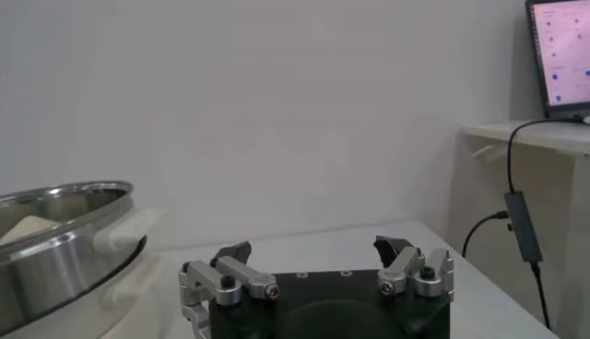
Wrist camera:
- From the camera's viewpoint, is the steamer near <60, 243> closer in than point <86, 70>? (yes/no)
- yes
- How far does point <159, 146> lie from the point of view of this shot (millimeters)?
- 674 millimeters
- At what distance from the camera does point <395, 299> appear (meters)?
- 0.14 meters
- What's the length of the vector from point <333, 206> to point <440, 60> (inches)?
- 16 inches
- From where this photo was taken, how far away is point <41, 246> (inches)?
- 11 inches
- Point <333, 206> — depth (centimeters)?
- 75 centimeters
